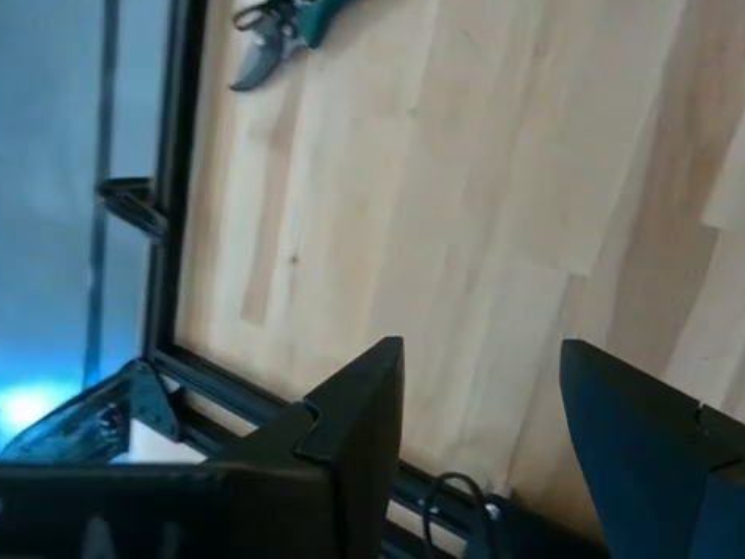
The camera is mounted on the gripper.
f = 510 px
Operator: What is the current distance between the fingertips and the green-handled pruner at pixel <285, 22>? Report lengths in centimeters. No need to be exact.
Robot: about 32 centimeters
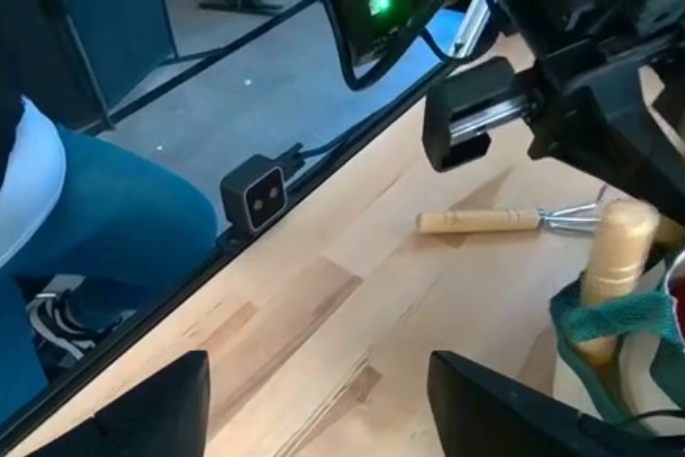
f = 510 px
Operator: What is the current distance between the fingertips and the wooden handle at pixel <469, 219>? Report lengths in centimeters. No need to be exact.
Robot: about 33 centimeters
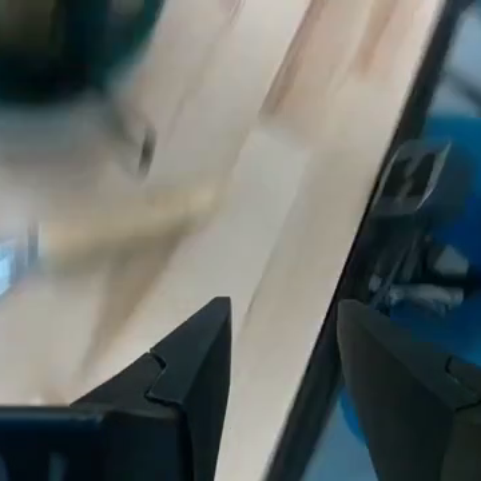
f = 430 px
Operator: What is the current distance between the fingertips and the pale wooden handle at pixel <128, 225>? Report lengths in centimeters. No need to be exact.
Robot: about 15 centimeters
